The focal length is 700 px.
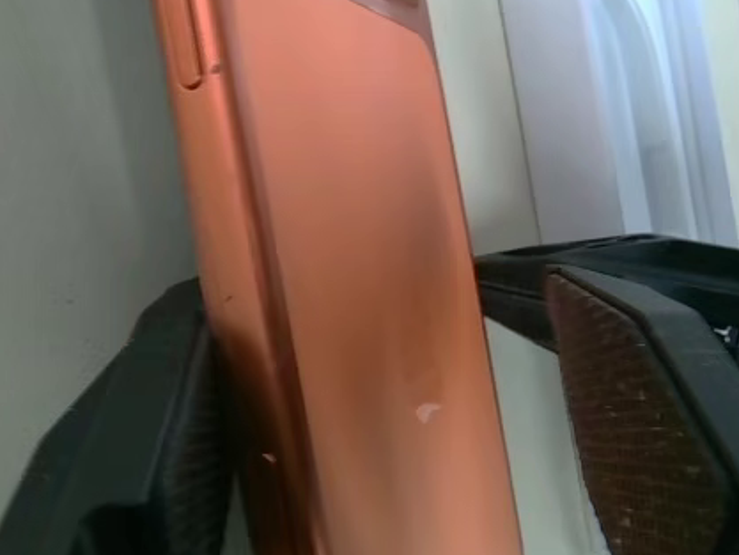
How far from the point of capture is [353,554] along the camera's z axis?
0.284 feet

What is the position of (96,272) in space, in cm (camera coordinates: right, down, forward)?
(-3.5, -0.1, 8.7)

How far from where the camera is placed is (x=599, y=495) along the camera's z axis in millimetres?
93

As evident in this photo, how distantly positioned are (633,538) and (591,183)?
121 mm

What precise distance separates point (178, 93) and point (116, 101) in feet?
0.063

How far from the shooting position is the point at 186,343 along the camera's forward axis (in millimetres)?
77

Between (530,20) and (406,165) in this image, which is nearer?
(406,165)

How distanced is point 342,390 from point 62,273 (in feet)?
0.123

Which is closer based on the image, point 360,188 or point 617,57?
point 360,188

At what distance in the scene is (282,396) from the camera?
0.078m

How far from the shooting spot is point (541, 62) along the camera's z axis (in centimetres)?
18.4

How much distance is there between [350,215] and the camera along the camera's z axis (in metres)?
0.098

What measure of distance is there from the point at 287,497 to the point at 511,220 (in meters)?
0.120

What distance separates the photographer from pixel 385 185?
4.44 inches

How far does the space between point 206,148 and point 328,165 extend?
0.022 m

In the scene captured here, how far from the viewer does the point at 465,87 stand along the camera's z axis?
0.170m

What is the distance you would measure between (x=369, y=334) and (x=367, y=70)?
1.76 inches

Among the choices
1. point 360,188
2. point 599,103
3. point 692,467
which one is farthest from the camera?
point 599,103

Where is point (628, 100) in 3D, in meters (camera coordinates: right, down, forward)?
(0.083, -0.057, 0.226)

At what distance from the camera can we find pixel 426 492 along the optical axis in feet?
0.360

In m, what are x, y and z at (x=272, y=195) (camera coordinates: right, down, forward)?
(-0.011, -0.009, 0.080)

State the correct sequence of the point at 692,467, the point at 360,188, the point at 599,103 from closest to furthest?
the point at 692,467 < the point at 360,188 < the point at 599,103

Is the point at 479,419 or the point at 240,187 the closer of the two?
the point at 240,187
